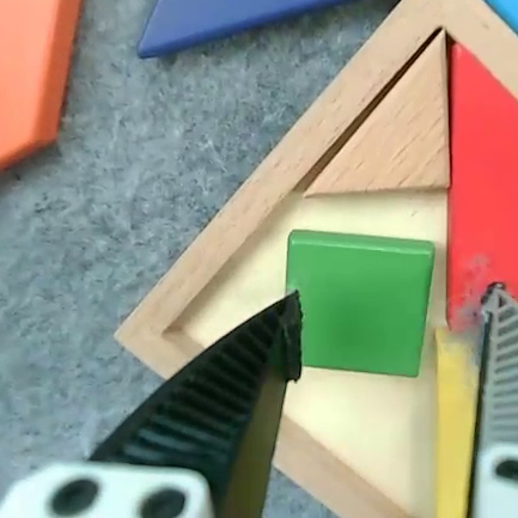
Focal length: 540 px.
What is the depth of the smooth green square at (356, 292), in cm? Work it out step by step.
True span ≈ 3.6 cm
Edge pixels: (349, 370), (362, 234)
Span in pixels = √((362 − 349)² + (370 − 234)²) = 137 px
Distance from the camera = focal length × true span ÷ span in pixels = 540 × 3.6 ÷ 137 = 14.2 cm
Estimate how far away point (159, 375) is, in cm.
15.4
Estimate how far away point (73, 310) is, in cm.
15.0
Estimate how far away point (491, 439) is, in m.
0.081
